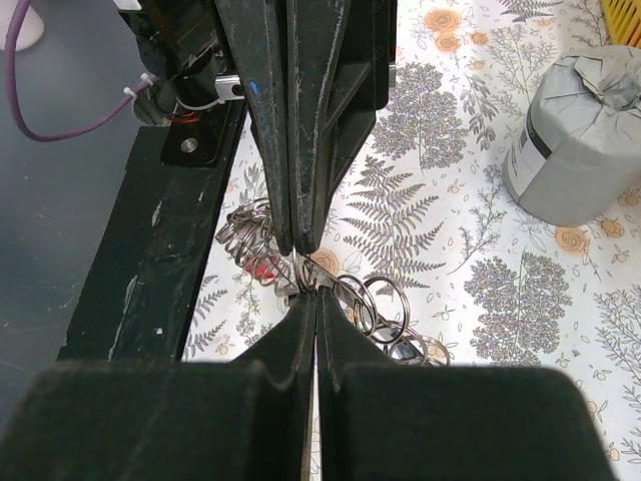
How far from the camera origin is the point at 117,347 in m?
0.374

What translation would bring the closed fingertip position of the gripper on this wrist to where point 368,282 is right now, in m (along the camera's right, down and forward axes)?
(0.046, 0.016, 0.221)

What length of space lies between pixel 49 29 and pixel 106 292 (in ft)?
1.507

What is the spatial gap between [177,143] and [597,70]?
413mm

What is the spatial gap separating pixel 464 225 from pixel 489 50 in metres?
0.241

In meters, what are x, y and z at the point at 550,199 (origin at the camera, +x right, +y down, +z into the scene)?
(0.202, -0.040, 0.343)

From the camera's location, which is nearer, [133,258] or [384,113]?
[133,258]

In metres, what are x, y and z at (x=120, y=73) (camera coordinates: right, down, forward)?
(-0.272, -0.233, 0.530)

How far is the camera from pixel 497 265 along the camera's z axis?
363 mm

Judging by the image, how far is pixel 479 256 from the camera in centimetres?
36.9

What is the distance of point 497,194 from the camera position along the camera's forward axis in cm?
39.2

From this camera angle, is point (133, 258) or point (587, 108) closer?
point (587, 108)

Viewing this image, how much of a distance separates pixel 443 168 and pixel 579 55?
0.483ft

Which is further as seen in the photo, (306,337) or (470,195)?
(470,195)

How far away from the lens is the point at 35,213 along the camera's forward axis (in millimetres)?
452

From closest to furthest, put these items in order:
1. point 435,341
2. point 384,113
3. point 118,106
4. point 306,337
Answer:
point 306,337 < point 435,341 < point 384,113 < point 118,106

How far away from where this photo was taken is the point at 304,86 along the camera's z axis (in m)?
0.115

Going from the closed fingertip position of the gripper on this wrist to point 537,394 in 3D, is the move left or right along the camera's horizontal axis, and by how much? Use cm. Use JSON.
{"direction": "right", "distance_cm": 1.9}

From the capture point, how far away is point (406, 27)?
0.502 m

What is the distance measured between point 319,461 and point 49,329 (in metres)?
0.425

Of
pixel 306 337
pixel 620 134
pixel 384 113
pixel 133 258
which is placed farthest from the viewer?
pixel 384 113

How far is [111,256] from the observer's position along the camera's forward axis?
0.415m

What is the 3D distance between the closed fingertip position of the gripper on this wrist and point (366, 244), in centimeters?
24.3

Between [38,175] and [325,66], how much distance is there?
0.500m

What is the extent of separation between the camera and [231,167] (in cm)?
44.3

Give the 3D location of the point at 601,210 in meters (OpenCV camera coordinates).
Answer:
(0.252, -0.030, 0.349)

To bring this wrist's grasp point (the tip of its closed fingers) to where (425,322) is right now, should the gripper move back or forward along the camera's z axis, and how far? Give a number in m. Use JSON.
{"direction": "forward", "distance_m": 0.201}
